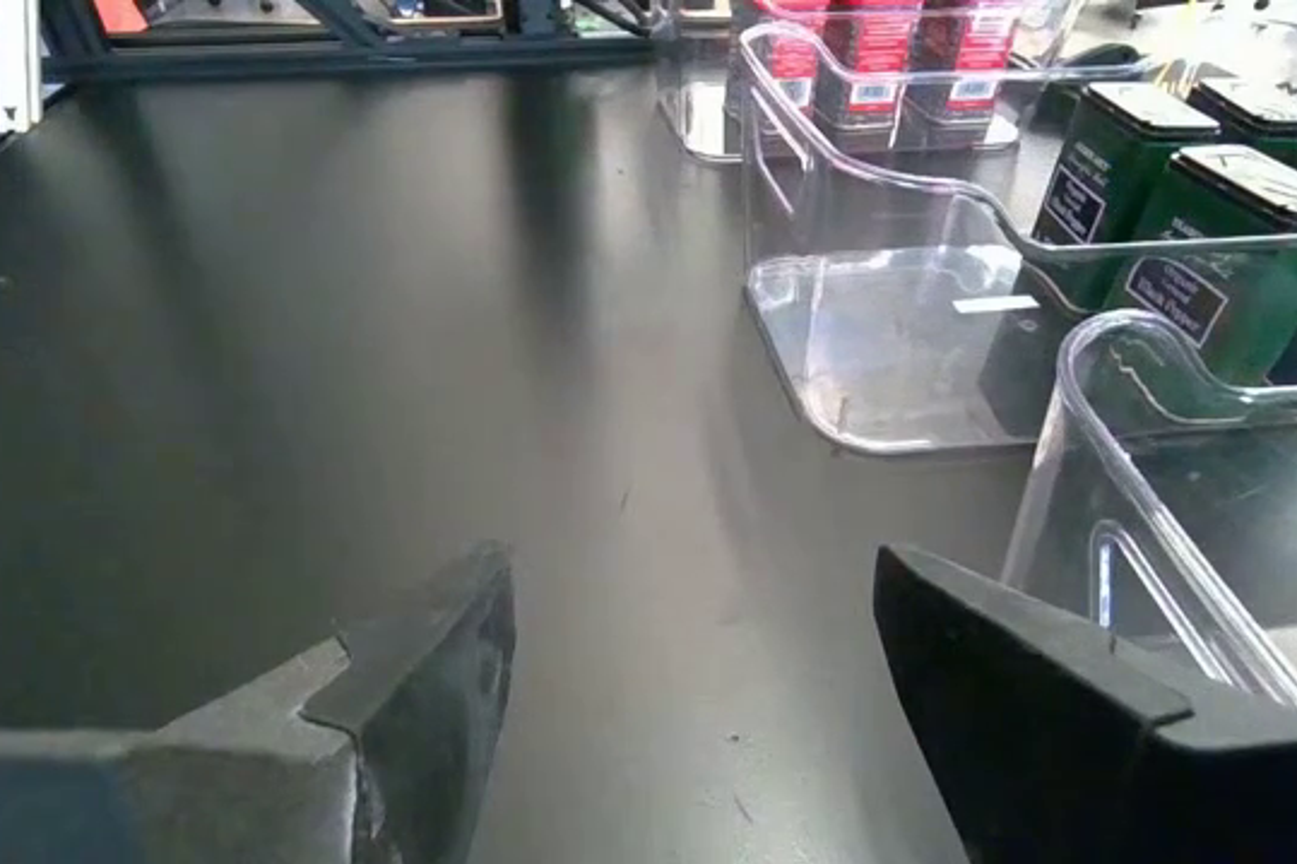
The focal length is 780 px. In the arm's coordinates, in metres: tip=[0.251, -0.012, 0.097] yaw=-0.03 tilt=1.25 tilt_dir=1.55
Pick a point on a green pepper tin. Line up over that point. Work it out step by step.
Green pepper tin: pixel (1235, 299)
Spot straight below the gripper: below the image
Gap right in the image ≈ 0.197 m
Gap up in the image ≈ 0.164 m
Image right, in the arm's axes = (cos(yaw), sin(yaw)) = (cos(-0.03), sin(-0.03)) = (1.000, -0.030)
Image up, in the arm's axes = (-sin(yaw), cos(yaw)) = (0.030, 1.000)
Move = gap right * image right + gap up * image up = 0.197 * (1.000, -0.030) + 0.164 * (0.030, 1.000) = (0.202, 0.158) m
Goal = tip + move = (0.251, -0.012) + (0.202, 0.158) = (0.453, 0.146) m
Distance to move = sqrt(0.202^2 + 0.158^2) = 0.256 m
Lined up before the move (within 0.02 m)? 0.256 >= 0.02, so no
